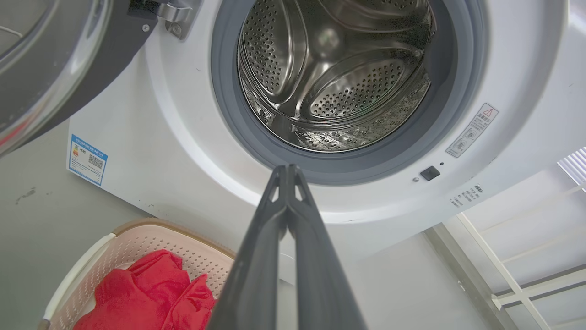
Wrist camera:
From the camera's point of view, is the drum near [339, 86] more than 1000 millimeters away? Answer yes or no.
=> No
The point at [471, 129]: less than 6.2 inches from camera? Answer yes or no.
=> No
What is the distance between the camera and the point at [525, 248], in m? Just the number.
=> 1.411
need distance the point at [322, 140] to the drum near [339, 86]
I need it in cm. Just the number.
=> 17.0
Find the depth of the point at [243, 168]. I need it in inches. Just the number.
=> 16.1
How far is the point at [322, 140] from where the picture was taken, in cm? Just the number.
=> 71.7
